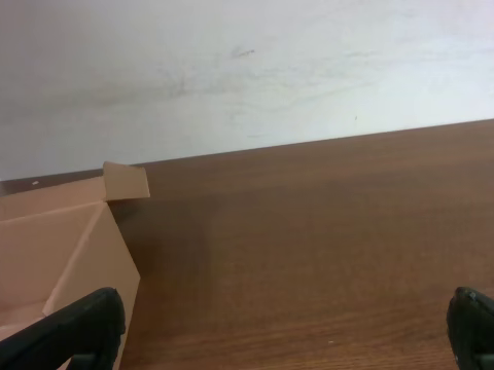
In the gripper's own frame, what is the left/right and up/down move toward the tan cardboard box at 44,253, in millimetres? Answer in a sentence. The in-plane displacement from the gripper axis to the tan cardboard box at 44,253 amounts to 236 millimetres to the left and 127 millimetres down.
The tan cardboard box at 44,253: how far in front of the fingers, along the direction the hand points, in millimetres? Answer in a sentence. The gripper's remaining advance to be level with the tan cardboard box at 44,253 is 187 millimetres.
